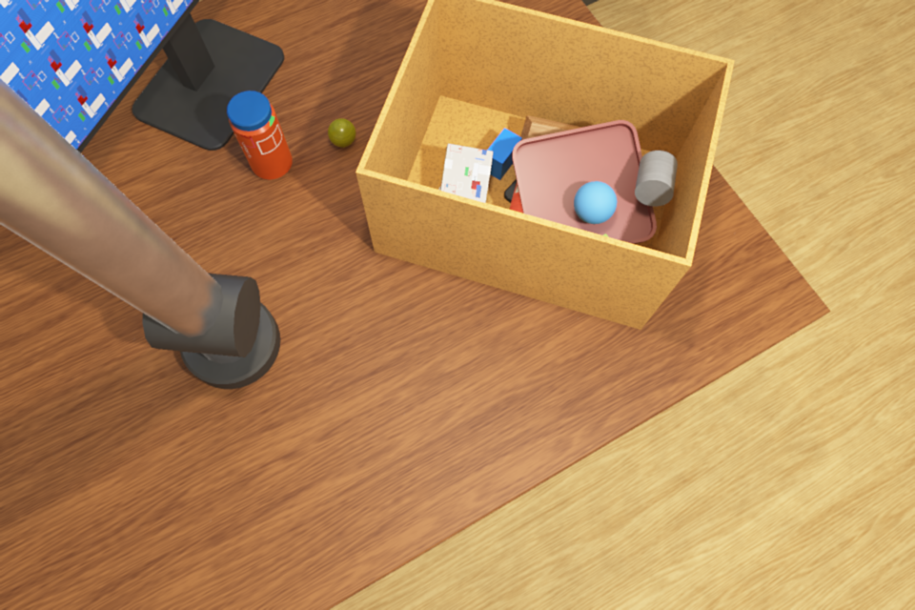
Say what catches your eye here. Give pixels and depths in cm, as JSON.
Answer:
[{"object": "box", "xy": [466, 172], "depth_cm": 98.8}]

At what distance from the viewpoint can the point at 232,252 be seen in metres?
1.025

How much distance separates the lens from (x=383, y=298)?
1.001 meters

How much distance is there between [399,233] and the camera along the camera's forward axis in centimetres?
93.9

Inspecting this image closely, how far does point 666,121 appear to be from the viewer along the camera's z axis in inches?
40.04

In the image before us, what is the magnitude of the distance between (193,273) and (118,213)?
0.165 m

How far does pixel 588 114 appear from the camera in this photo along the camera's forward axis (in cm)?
105.6

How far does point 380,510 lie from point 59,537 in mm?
406

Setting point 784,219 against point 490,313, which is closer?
point 490,313

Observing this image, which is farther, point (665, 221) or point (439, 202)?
point (665, 221)

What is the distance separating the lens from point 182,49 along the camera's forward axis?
1.040 m

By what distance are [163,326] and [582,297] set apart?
532mm

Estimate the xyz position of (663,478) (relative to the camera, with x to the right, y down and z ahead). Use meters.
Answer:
(0.536, 0.452, 1.813)

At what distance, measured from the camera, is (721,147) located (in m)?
2.176

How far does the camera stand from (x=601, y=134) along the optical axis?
3.167 ft

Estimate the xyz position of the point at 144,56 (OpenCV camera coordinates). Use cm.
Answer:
(-43.0, -34.1, 95.8)

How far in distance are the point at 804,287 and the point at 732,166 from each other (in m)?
1.255

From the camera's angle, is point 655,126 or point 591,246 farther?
point 655,126
